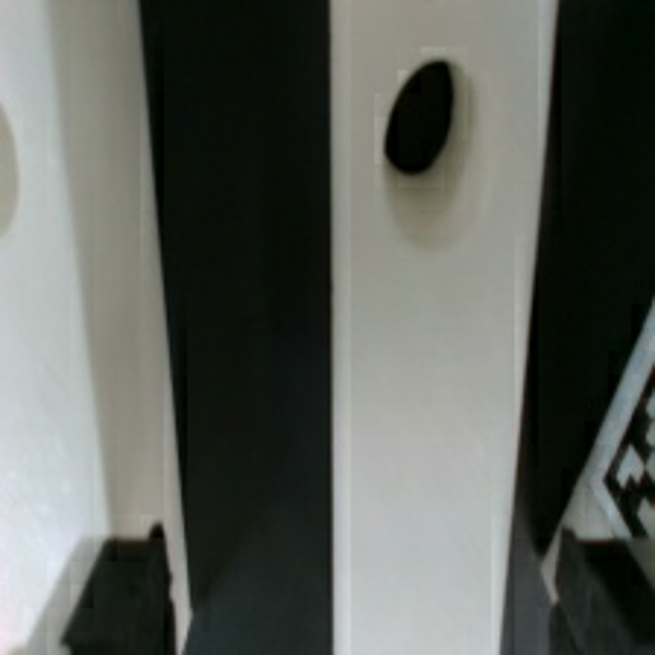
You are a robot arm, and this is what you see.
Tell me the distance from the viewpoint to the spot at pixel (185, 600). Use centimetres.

12.0 cm

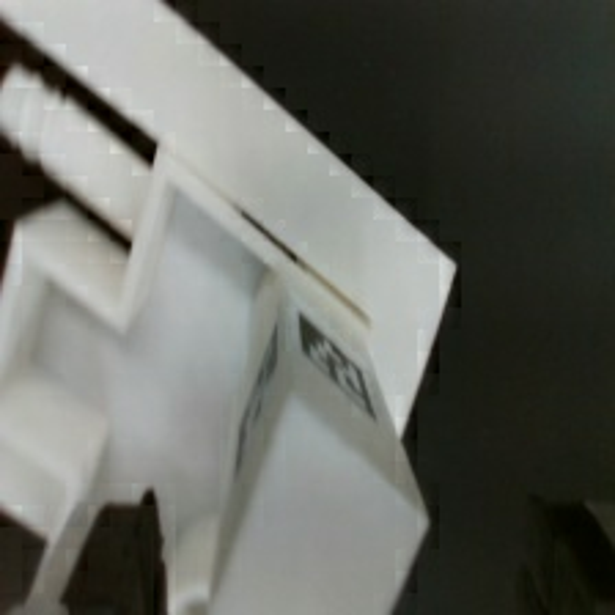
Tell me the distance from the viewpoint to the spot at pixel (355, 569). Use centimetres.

7.9 cm

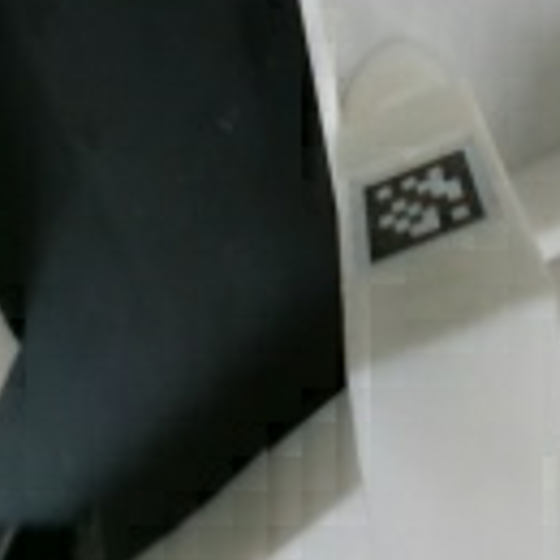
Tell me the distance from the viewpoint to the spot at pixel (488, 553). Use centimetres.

10.6 cm

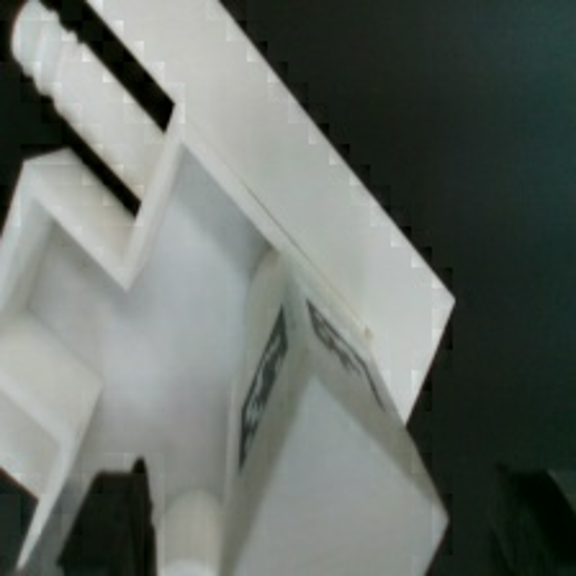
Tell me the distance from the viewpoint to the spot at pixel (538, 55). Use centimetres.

15.4 cm

